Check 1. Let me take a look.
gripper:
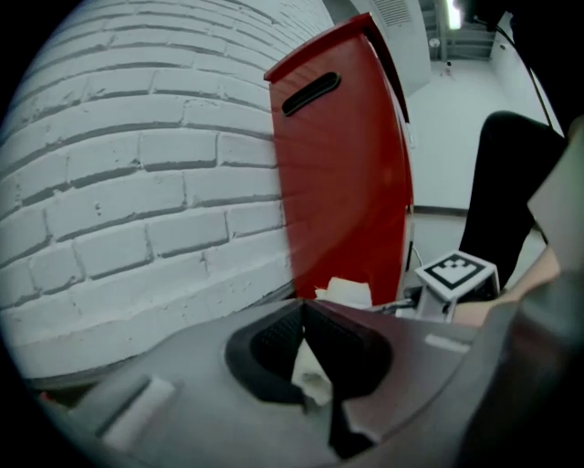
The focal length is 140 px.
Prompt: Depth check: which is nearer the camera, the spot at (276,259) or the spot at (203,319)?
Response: The spot at (203,319)

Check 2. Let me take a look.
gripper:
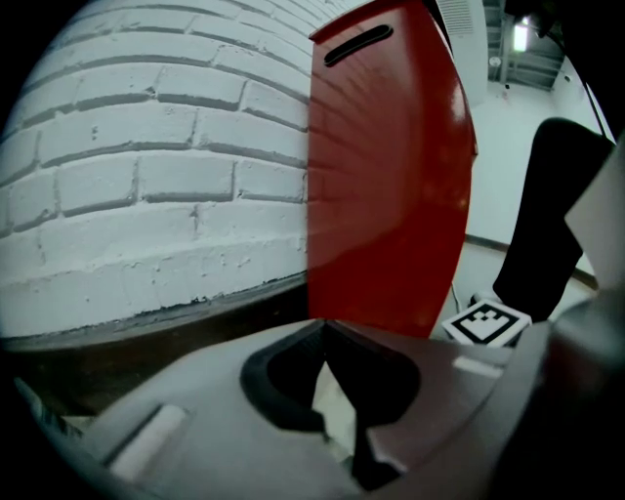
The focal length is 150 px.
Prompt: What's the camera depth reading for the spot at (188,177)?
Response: 13.4 cm

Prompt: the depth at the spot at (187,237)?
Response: 14.7 cm

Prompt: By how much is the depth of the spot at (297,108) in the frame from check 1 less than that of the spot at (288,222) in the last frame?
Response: 9.5 cm

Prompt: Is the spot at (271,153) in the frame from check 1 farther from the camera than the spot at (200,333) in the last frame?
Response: Yes

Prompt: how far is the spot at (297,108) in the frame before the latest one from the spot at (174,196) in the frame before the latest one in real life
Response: 21.5 cm

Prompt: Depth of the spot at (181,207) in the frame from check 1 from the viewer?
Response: 16.6 cm

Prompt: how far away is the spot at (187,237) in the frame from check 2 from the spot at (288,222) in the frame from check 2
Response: 15.4 cm

